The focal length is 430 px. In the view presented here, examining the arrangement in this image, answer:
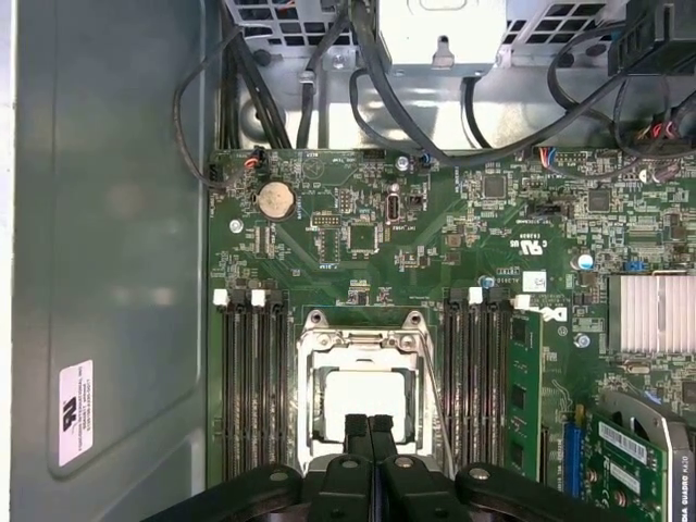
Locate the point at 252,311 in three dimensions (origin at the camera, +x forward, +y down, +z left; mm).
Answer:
(242, 26, 52)

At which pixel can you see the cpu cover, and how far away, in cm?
[361,350], 23.7 cm

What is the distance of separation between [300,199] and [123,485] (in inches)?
6.27

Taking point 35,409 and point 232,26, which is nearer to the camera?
point 35,409

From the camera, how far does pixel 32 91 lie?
11.5 cm

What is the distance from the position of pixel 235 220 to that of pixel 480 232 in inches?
5.46

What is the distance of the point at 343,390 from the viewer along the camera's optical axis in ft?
0.775

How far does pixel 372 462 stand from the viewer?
0.390 ft

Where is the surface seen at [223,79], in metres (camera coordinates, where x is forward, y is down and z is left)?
(0.263, -0.114, 0.075)

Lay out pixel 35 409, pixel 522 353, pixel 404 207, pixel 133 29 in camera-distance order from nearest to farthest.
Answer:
pixel 35 409 → pixel 133 29 → pixel 522 353 → pixel 404 207

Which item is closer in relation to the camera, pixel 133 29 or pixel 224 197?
pixel 133 29

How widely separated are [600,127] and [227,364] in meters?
0.256

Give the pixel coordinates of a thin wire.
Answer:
[438, 408]

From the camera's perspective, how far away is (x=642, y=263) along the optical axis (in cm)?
23.7

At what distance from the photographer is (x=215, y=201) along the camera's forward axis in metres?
0.248

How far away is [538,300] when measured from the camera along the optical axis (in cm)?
24.0

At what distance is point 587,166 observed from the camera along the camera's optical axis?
240 mm

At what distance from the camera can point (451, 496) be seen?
0.094 m

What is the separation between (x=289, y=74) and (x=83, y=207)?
16.6 centimetres
